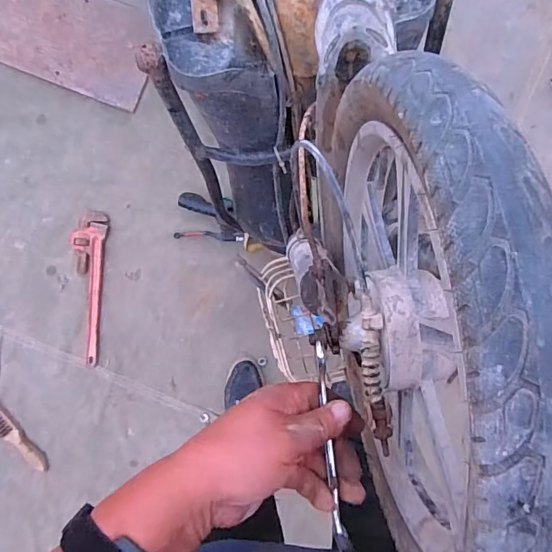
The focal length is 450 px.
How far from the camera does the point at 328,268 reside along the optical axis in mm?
330

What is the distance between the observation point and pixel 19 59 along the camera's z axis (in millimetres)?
1120

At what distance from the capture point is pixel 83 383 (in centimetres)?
116.3

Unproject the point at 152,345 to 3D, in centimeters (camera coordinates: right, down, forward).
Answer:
(-31.5, 17.6, 117.1)

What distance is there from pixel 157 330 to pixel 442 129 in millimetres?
1066

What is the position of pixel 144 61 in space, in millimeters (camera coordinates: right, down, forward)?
(-122, -202, 420)

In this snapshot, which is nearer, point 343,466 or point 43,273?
point 343,466

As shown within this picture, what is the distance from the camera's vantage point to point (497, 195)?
173mm

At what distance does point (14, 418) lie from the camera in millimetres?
1169

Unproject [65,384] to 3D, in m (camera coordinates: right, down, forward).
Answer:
(-0.535, 0.276, 1.173)

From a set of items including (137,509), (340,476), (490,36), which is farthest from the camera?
(490,36)

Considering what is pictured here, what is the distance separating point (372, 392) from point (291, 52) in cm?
35.2

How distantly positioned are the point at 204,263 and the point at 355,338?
86.0 centimetres

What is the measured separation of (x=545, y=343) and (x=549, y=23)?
1398mm

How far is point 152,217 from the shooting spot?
1.156 metres

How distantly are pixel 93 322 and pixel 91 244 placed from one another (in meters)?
0.198

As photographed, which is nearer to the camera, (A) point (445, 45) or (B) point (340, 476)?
(B) point (340, 476)

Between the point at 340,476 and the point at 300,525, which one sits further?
the point at 300,525

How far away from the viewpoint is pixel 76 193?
1.156m

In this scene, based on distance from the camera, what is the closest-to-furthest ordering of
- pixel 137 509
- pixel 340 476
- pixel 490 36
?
pixel 137 509 → pixel 340 476 → pixel 490 36

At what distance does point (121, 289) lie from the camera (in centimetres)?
116.8

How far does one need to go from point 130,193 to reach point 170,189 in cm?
10.4

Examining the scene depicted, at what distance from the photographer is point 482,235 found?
0.560 feet
